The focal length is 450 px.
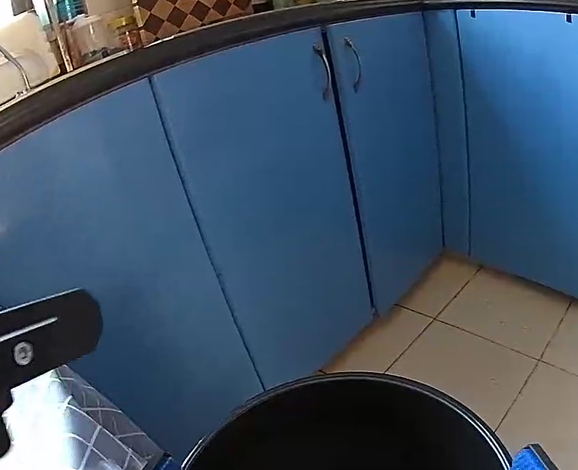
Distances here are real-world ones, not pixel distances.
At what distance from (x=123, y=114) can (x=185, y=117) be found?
0.100 metres

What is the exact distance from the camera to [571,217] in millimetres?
920

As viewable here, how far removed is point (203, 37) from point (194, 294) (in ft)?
1.361

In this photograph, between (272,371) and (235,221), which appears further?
(272,371)

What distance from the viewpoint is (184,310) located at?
71.4 centimetres

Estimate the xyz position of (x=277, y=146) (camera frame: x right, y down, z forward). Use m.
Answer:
(-0.023, -0.158, 0.780)

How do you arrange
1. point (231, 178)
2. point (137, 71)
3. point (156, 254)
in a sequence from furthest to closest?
point (231, 178) > point (156, 254) > point (137, 71)

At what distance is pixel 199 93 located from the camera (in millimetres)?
656

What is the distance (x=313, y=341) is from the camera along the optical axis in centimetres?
96.1

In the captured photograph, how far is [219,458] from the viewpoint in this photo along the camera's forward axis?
28.4 cm

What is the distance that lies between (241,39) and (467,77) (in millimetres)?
582

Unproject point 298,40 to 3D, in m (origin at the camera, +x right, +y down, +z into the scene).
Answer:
(0.008, -0.355, 0.759)

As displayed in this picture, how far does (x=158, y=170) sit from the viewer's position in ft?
2.095

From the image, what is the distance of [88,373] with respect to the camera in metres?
0.604

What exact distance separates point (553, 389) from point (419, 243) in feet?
1.722

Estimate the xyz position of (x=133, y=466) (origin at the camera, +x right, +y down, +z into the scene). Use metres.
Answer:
(-0.103, 0.139, 0.241)

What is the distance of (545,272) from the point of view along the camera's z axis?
3.440 ft

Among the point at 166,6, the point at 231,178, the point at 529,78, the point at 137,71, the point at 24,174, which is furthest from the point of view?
the point at 166,6

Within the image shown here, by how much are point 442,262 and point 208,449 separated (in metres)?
1.155

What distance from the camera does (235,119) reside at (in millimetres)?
712

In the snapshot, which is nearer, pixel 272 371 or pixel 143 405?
pixel 143 405

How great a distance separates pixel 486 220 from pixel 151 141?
89.7 cm

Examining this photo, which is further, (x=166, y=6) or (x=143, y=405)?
(x=166, y=6)
